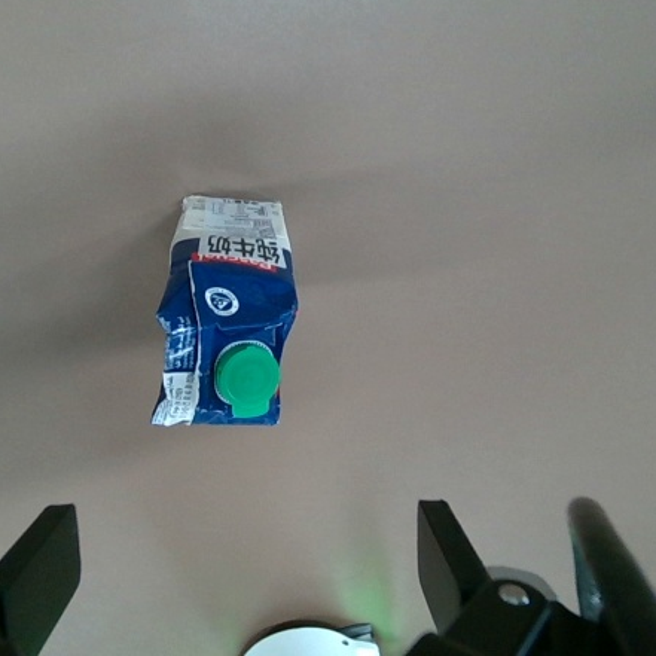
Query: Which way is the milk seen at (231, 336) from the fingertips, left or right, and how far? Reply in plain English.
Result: Estimate: 1.5 cm to the left.
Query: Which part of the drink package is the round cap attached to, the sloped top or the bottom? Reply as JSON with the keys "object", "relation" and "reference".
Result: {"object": "round cap", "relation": "on", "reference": "sloped top of the drink package"}
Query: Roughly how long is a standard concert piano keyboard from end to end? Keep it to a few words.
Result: About 1.2 metres
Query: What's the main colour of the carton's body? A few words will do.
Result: Dark blue
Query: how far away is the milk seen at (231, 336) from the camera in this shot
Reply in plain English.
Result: Close to 28.0 cm.
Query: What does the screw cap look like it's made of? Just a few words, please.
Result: Plastic
